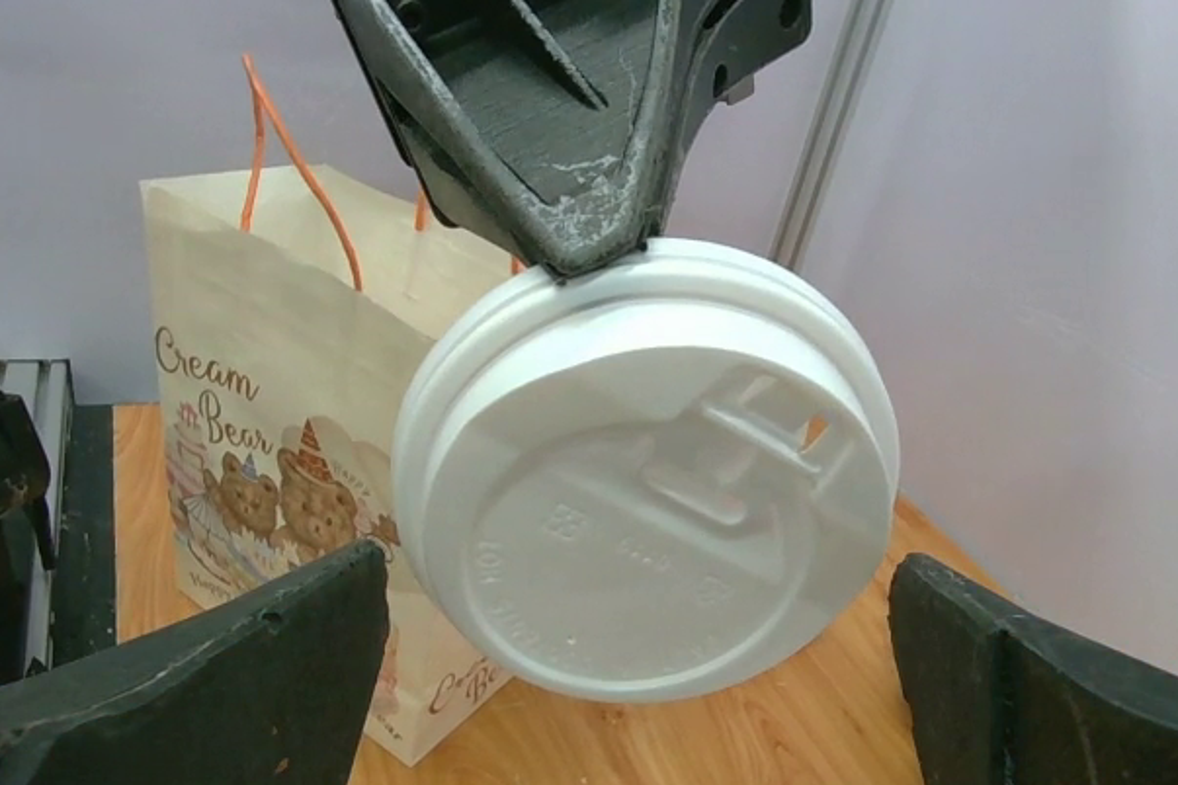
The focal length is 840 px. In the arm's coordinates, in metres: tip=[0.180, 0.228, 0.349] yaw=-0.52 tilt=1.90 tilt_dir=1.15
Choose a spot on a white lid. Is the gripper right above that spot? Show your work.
White lid: pixel (641, 545)
Going straight down, the gripper lands at: (638, 565)
Offset right in the image ≈ -0.002 m
Offset up in the image ≈ -0.010 m, after correcting for the viewing angle (in raw pixels, the point is above the landing spot)
Image right, in the arm's axes = (cos(yaw), sin(yaw)) = (cos(-0.52), sin(-0.52)) = (0.868, -0.497)
Image up, in the arm's axes = (-sin(yaw), cos(yaw)) = (0.497, 0.868)
Move = offset right × image right + offset up × image up = -0.002 × (0.868, -0.497) + (-0.010) × (0.497, 0.868) = (-0.007, -0.008) m
New position = tip + move = (0.180, 0.228) + (-0.007, -0.008) = (0.173, 0.220) m
Length of the move = √((-0.007)² + (-0.008)²) = 0.011 m
Lined up (within 0.02 m)? 0.011 < 0.02, so yes
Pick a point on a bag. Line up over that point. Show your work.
Bag: pixel (297, 330)
Going straight down, the gripper lands at: (638, 565)
Offset right in the image ≈ -0.153 m
Offset up in the image ≈ 0.247 m
Image right, in the arm's axes = (cos(yaw), sin(yaw)) = (cos(-0.52), sin(-0.52)) = (0.868, -0.497)
Image up, in the arm's axes = (-sin(yaw), cos(yaw)) = (0.497, 0.868)
Move = offset right × image right + offset up × image up = -0.153 × (0.868, -0.497) + 0.247 × (0.497, 0.868) = (-0.010, 0.290) m
New position = tip + move = (0.180, 0.228) + (-0.010, 0.290) = (0.170, 0.518) m
Length of the move = √((-0.010)² + 0.290²) = 0.290 m
Lined up before the move (within 0.02 m)? 0.290 ≥ 0.02, so no
